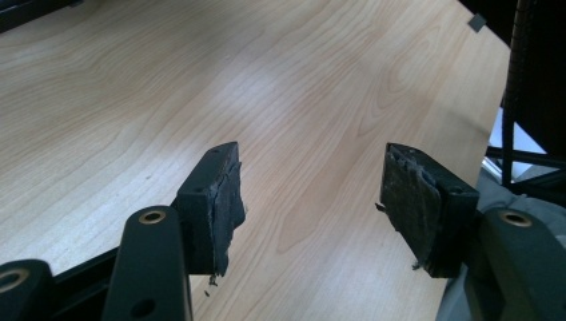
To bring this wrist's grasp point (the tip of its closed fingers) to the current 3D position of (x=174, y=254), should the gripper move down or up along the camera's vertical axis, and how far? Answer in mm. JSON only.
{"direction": "down", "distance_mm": 17}

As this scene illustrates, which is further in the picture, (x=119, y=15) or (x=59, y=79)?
(x=119, y=15)

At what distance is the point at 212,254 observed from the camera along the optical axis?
0.074 m

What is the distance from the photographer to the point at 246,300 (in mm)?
174

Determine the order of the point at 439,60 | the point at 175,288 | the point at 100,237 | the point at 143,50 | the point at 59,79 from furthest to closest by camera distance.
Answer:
1. the point at 439,60
2. the point at 143,50
3. the point at 59,79
4. the point at 100,237
5. the point at 175,288

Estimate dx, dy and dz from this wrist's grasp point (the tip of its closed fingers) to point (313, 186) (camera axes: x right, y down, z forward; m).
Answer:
(0.013, 0.018, 0.110)

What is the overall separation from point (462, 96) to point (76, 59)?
386 mm

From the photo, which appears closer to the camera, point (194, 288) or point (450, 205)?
point (450, 205)

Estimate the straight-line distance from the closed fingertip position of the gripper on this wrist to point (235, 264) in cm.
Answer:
10.1

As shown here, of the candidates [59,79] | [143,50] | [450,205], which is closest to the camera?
[450,205]

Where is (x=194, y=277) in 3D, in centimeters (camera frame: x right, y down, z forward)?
(-5.2, 6.8, 16.9)

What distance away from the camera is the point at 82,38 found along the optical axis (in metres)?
0.201

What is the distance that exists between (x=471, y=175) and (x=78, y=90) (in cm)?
34.9

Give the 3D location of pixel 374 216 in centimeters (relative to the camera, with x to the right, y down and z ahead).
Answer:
(7.3, 4.4, 23.2)

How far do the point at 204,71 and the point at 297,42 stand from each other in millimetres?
100

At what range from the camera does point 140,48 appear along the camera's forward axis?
0.214m

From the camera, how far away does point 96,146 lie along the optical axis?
0.581 ft

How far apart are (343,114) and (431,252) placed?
0.199 m

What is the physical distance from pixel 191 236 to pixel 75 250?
0.123m

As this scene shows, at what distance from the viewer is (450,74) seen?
0.355 m

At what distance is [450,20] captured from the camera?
410mm

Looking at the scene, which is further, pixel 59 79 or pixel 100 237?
pixel 59 79

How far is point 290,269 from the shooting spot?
19.1 cm

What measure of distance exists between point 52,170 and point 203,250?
0.472 feet

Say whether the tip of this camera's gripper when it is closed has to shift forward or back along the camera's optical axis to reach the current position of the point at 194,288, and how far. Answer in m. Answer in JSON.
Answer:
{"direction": "forward", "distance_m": 0.055}

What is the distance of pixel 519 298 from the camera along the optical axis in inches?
1.96

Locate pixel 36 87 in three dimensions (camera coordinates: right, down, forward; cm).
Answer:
(-15.2, -4.5, 17.8)
